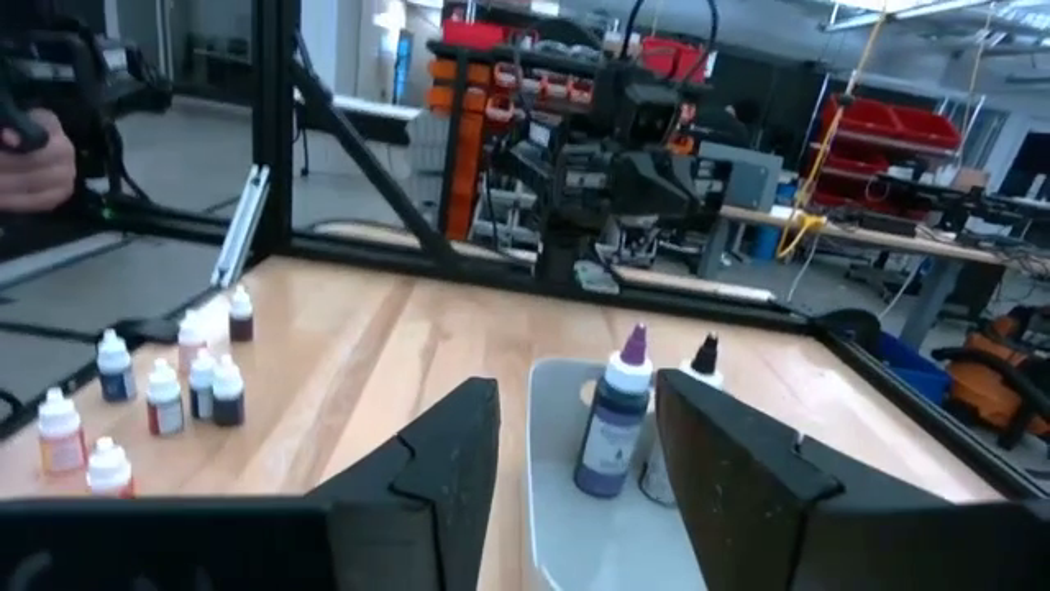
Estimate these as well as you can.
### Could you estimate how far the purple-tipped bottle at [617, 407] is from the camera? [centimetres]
32.5 centimetres

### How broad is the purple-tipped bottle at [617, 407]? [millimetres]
32 millimetres

